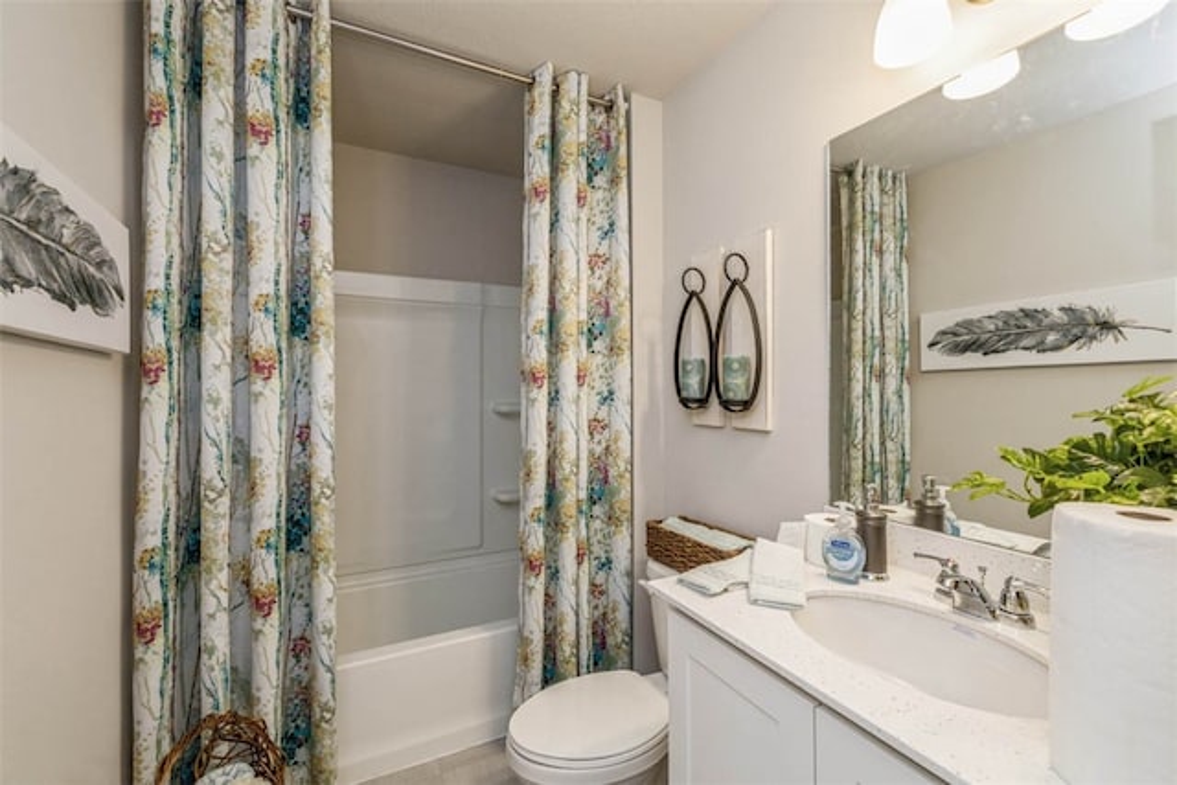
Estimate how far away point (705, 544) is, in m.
1.737
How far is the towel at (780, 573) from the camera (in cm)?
113.5
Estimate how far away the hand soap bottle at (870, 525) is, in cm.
118.4
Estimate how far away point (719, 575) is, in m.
1.188
